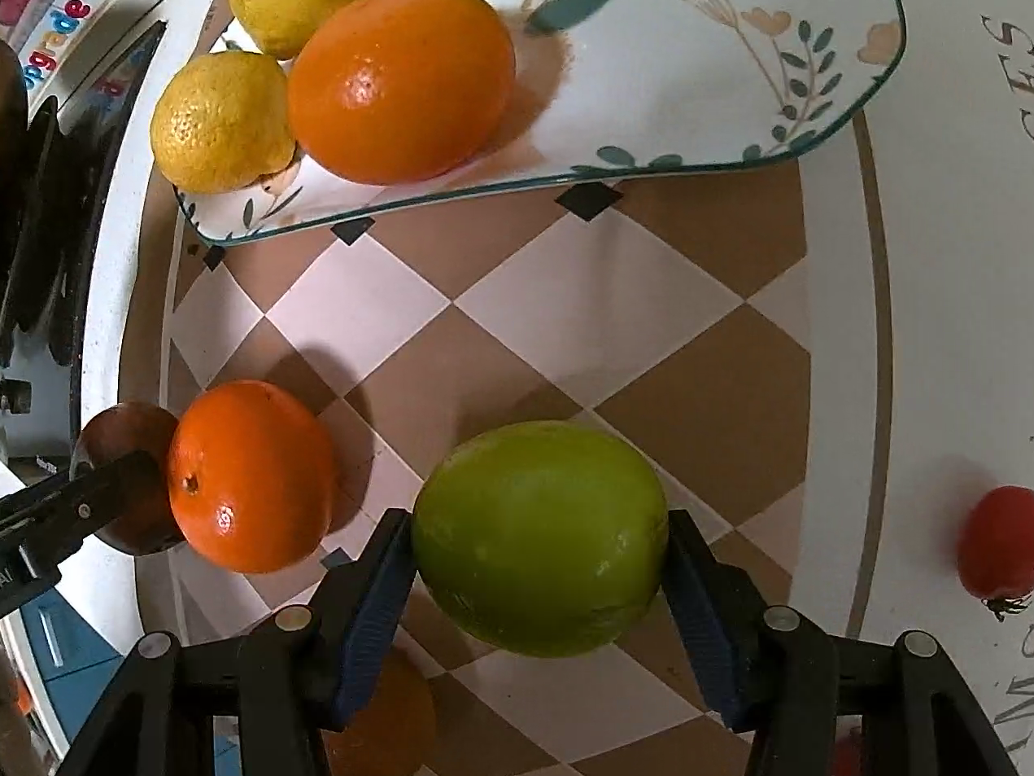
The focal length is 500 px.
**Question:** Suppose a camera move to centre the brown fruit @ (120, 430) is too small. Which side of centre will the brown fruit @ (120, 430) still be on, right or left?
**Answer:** Left

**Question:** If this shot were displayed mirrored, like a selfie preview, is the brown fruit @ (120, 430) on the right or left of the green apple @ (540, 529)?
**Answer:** Right

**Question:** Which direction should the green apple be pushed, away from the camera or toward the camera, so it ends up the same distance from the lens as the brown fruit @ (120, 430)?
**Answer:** Away from the camera

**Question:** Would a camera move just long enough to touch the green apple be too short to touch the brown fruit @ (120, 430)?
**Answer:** Yes

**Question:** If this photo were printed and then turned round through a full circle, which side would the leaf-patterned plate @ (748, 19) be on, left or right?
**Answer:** Right

